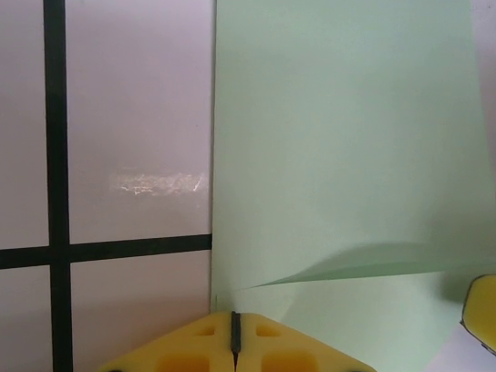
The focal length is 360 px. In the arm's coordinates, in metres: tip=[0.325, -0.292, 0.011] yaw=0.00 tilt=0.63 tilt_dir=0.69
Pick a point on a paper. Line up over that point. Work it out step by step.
Paper: at (342, 143)
Spot straight below the gripper: (230, 326)
Error right in the image ~ 0.037 m
Error up in the image ~ 0.050 m
Image right, in the arm's axes = (cos(yaw), sin(yaw)) = (cos(0.00), sin(0.00)) = (1.000, 0.000)
Image up, in the arm's axes = (-sin(yaw), cos(yaw)) = (0.000, 1.000)
Move = error right * image right + error up * image up = 0.037 * (1.000, 0.000) + 0.050 * (0.000, 1.000) = (0.037, 0.050) m
New position = tip + move = (0.325, -0.292) + (0.037, 0.050) = (0.362, -0.242) m
Length of the move = sqrt(0.037**2 + 0.050**2) = 0.062 m
Lined up before the move (within 0.02 m)? 0.062 >= 0.02, so no
